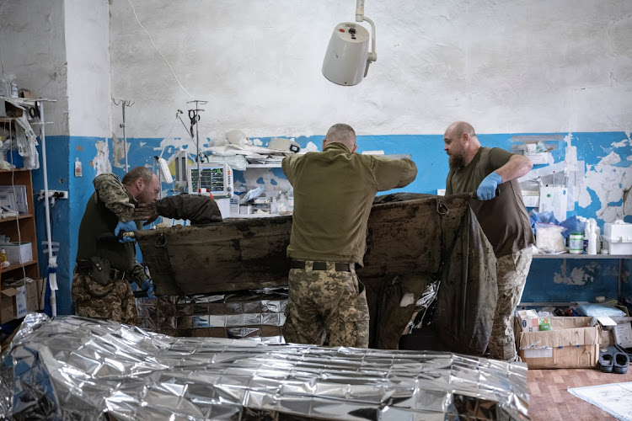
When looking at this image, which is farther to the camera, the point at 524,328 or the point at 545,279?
the point at 545,279

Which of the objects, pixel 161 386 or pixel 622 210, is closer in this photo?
pixel 161 386

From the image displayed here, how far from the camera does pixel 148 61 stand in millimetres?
5098

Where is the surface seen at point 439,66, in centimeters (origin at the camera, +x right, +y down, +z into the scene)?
(112, -132, 488)

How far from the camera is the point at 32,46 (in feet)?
14.8

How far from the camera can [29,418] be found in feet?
4.64

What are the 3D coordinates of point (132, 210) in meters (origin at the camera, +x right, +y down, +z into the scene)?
(-1.02, 0.00, 2.97)

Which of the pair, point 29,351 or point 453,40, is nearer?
point 29,351

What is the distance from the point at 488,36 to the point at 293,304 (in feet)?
11.1

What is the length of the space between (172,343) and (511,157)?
87.9 inches

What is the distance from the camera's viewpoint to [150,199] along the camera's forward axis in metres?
3.31

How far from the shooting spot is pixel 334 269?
8.37 feet

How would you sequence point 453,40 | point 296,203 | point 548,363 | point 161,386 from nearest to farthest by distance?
point 161,386 → point 296,203 → point 548,363 → point 453,40

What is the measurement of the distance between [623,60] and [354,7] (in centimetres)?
241

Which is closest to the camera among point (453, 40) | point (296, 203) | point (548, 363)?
point (296, 203)

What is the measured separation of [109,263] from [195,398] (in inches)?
76.2

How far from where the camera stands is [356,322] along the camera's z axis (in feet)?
8.53

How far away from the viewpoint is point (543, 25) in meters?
4.75

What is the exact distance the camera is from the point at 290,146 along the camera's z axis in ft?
15.9

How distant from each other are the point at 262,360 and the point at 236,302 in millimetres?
1349

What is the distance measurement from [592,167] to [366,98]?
2.12m

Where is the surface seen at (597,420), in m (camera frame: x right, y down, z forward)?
(1.68, 1.26, 3.20)

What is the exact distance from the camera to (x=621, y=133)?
4742mm
